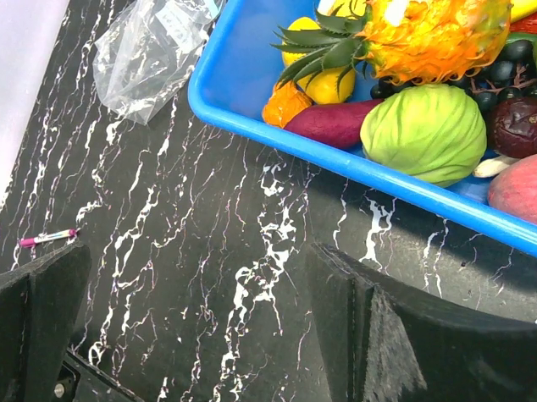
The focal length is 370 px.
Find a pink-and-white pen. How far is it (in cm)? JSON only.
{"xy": [27, 243], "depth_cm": 67.3}
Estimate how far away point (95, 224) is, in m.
0.599
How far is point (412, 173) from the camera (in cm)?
31.4
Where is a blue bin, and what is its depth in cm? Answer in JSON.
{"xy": [239, 67], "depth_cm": 41.2}
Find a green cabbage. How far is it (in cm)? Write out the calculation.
Location: (423, 139)
Opposite edges: (374, 108), (484, 150)
Span in pixels = sqrt((484 - 374)^2 + (150 - 108)^2) = 118 px
Real span ≈ 9.4 cm
Depth = focal length * real span / span in pixels = 370 * 9.4 / 118 = 29.5 cm
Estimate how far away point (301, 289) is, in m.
0.413
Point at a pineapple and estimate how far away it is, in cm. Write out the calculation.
Location: (423, 40)
Opposite edges: (283, 42), (505, 42)
Span in pixels = 505 - 283 = 222 px
Real span ≈ 17.7 cm
Depth = focal length * real span / span in pixels = 370 * 17.7 / 222 = 29.5 cm
